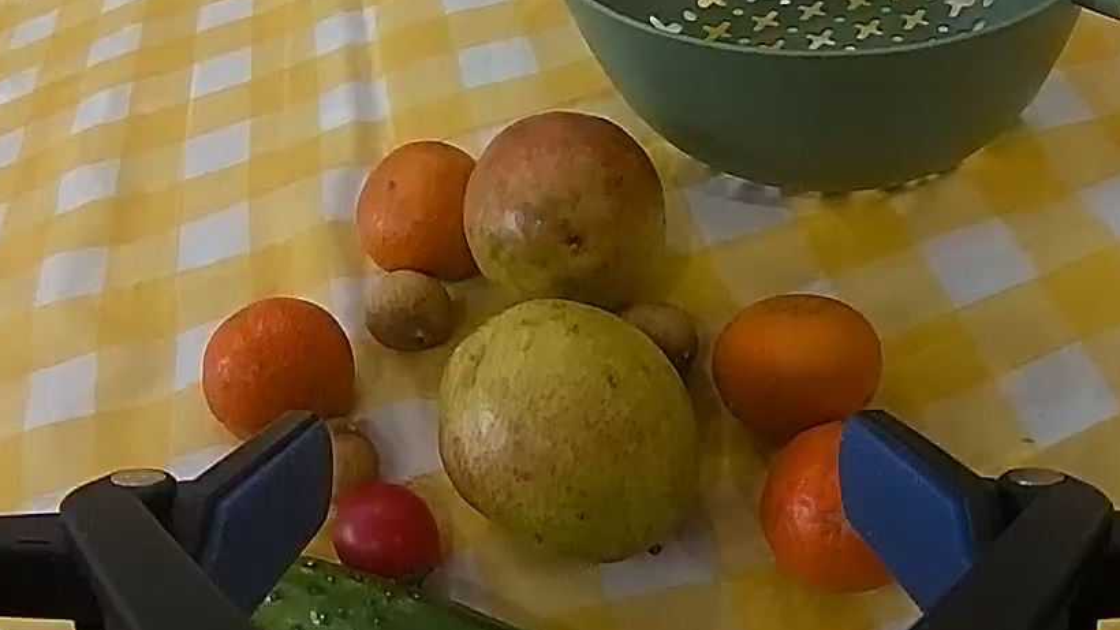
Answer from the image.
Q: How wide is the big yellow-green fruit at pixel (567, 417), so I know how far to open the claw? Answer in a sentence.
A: To fit around the big yellow-green fruit at pixel (567, 417), the fingers should spread 66 mm.
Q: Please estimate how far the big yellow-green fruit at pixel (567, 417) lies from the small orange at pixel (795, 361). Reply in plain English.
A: Straight-line distance, the big yellow-green fruit at pixel (567, 417) to the small orange at pixel (795, 361): 64 mm.
